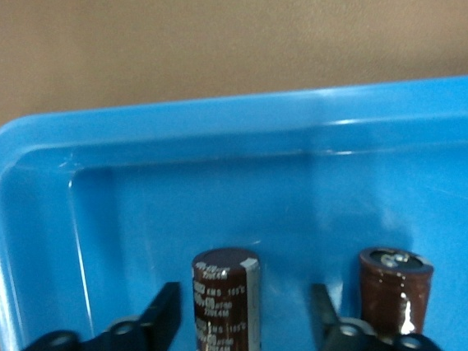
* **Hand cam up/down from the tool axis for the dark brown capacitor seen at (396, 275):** up
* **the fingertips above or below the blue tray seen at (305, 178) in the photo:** below
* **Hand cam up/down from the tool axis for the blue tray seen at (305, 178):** up
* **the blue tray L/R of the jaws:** right
